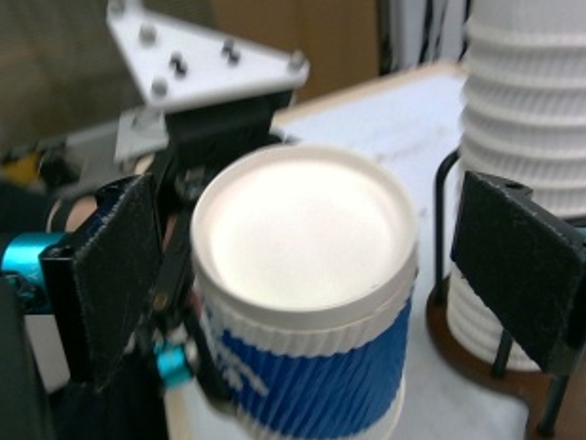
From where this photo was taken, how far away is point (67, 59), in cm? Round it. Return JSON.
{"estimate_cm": 208}
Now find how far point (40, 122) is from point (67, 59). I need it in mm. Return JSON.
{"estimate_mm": 373}
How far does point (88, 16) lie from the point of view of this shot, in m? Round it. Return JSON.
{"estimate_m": 2.02}
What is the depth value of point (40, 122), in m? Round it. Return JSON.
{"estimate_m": 2.17}
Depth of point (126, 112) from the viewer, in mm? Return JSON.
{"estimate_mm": 2329}
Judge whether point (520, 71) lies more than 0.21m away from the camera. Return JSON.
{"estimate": false}
